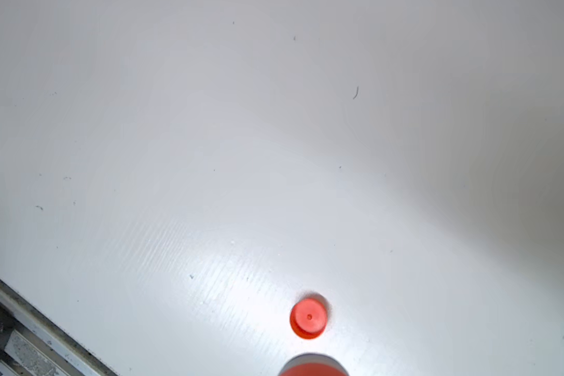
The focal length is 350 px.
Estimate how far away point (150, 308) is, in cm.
27.0
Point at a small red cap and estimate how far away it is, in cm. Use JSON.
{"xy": [308, 318], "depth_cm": 24.2}
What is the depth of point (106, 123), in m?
0.270
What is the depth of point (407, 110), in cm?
23.0
